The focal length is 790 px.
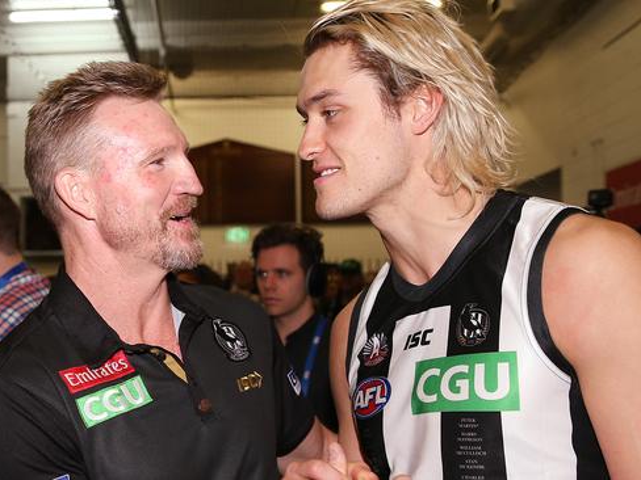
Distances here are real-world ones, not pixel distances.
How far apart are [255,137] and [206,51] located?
2176 mm

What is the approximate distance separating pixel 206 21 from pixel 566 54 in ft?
11.8

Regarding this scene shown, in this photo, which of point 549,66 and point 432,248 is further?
point 549,66

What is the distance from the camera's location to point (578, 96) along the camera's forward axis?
25.0 ft

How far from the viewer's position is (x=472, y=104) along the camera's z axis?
183cm

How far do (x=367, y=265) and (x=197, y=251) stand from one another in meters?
8.50

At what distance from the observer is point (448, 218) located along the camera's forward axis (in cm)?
174

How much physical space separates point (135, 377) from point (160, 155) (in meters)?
0.54

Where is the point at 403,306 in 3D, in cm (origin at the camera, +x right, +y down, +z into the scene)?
(19, 15, 175)

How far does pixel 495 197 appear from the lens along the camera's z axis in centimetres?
174

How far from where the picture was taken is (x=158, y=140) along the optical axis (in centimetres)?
189

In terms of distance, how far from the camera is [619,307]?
1393 mm

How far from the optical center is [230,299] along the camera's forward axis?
82.1 inches

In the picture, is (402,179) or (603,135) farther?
(603,135)

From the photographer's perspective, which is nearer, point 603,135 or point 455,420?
point 455,420

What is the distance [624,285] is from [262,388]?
0.86m

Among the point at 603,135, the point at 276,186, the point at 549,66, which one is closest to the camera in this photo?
the point at 603,135

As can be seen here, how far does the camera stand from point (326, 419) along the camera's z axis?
10.9 ft

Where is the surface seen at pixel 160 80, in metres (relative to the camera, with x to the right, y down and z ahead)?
(-0.41, -0.41, 2.02)

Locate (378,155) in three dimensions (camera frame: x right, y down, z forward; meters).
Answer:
(0.13, -0.19, 1.76)

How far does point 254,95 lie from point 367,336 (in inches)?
355

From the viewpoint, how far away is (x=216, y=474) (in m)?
1.66

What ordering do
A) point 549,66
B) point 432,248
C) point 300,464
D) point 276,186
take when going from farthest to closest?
point 276,186
point 549,66
point 432,248
point 300,464
